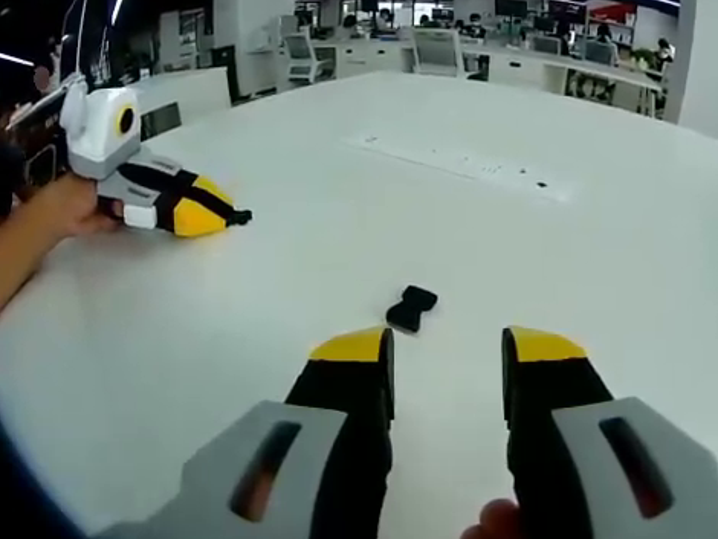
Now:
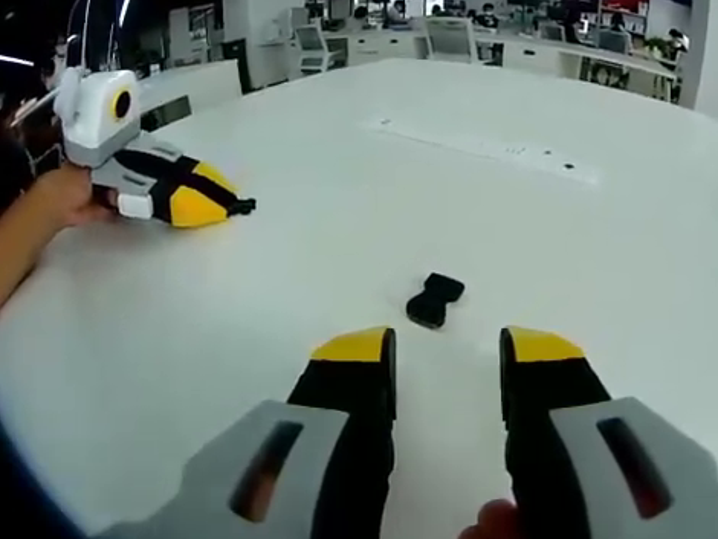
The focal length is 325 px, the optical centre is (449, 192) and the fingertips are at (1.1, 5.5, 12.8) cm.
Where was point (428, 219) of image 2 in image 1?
[408, 235]
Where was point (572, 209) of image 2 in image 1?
[545, 226]
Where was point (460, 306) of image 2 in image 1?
[433, 315]
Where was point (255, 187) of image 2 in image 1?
[249, 198]
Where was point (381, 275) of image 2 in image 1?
[365, 286]
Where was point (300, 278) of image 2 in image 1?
[292, 287]
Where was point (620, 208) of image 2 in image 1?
[593, 224]
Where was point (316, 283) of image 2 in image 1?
[307, 292]
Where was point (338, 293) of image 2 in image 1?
[326, 302]
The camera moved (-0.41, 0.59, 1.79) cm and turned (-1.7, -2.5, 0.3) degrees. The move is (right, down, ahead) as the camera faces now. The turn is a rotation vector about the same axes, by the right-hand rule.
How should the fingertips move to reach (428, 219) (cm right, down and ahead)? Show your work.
In image 1: (408, 235)
Lens distortion: small
Without the rotation = (408, 235) rotated by (1.7, 2.5, -0.3) degrees = (423, 225)
Disparity in y = 225 - 219 = 6 px, too small to triangulate
Estimated depth ≈ 22.7 cm
Right of the camera = (x - centre x) · depth / focal length = (428 - 449) · 22.7 / 325 = -1.5 cm
Down from the camera = (y - centre y) · depth / focal length = (219 - 192) · 22.7 / 325 = 1.9 cm
From the fingertips = (right, down, depth) - fingertips = (-1.5, 1.9, 22.7) - (1.1, 5.5, 12.8) = (-2.6, -3.6, 9.9) cm
Would closing now pinch that exact spot? no
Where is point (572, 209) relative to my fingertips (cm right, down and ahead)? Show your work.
In image 1: (545, 226)
Lens distortion: too large to triangulate
Estimated depth ≈ 24.0 cm
Right of the camera ≈ 9.5 cm
Down from the camera ≈ 1.3 cm
From the fingertips = (right, down, depth) - fingertips = (9.5, 1.3, 24.0) - (1.1, 5.5, 12.8) = (8.4, -4.2, 11.2) cm
Would closing now pinch that exact spot? no
